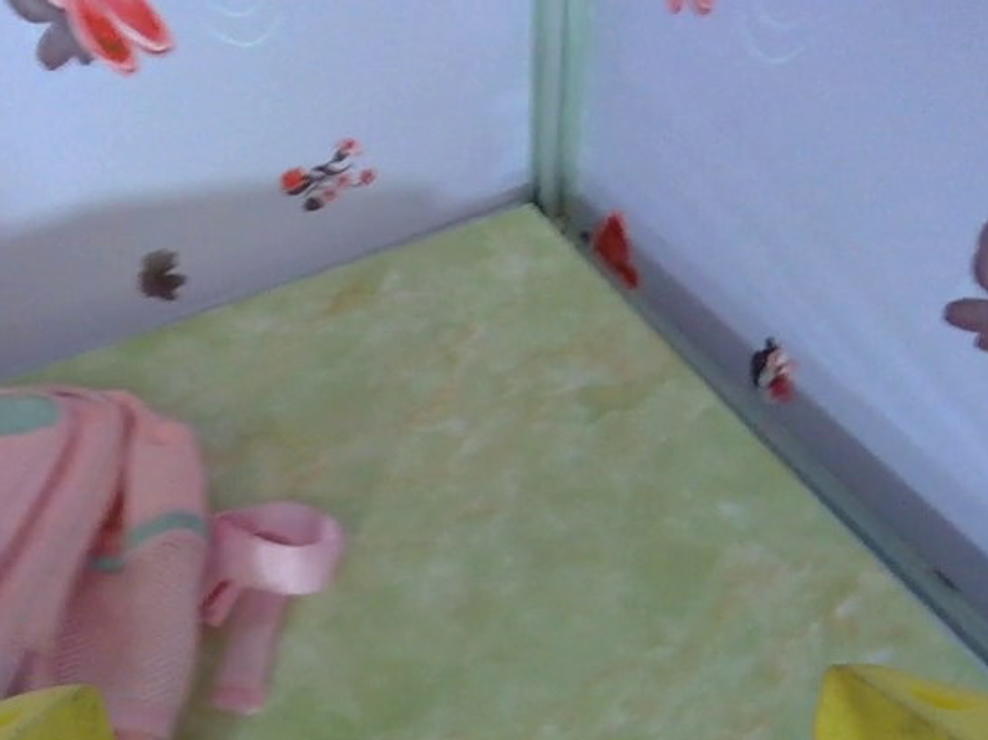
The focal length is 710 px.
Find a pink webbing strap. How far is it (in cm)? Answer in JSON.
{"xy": [279, 550], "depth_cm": 33.1}
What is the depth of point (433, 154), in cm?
53.2
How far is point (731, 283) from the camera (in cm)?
45.7
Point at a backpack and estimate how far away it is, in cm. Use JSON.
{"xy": [46, 550], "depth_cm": 30.4}
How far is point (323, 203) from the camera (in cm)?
51.9
